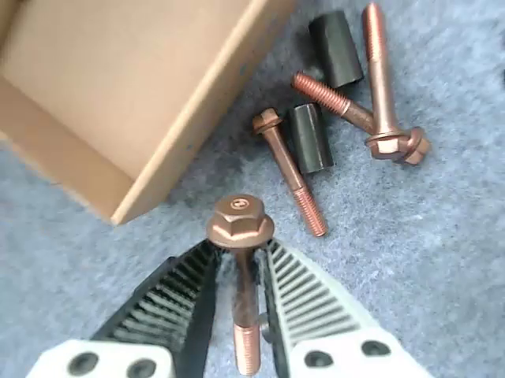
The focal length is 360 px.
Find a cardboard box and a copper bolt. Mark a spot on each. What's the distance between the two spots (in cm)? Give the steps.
Cardboard box: pixel (116, 87), depth ~ 20.5 cm
Copper bolt: pixel (265, 124), depth ~ 18.3 cm
Difference in the image plane ~ 8.9 cm
Depth difference = 20.5 - 18.3 = 2.2 cm
Straight-line distance = sqrt(difference in the image plane**2 + depth difference**2) = sqrt(8.9**2 + 2.2**2) = 9.2 cm
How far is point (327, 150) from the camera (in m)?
0.182
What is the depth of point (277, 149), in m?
0.189
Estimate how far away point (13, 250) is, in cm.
24.3
